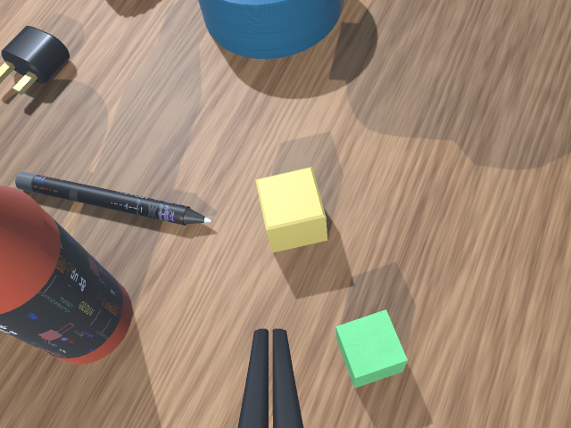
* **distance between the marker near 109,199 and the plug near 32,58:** 12.6 centimeters
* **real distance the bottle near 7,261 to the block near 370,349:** 16.2 centimeters
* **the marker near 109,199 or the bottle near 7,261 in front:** the bottle
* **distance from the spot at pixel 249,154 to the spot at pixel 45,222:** 15.4 centimeters
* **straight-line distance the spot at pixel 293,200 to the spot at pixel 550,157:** 15.8 centimeters
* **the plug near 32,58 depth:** 38.0 centimeters
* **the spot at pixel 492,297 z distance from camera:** 29.8 centimeters
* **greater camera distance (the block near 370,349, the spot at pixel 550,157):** the spot at pixel 550,157
